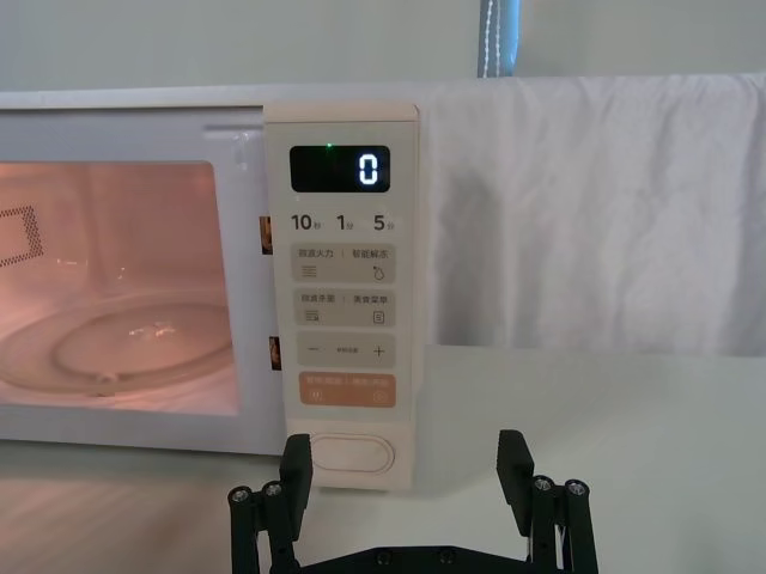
**What is the maximum extent of the display at [341, 168]? Report lengths in inches. Just the number.**
2.1

**narrower than 0.5 inches, the display at [341, 168]?**
nope

**What's the distance to the orange key at [348, 388] from the camera position? Report lengths in inches. Just the number.**
11.3

**Which has the larger depth value, the display at [341, 168] or the button at [350, 457]?**
button

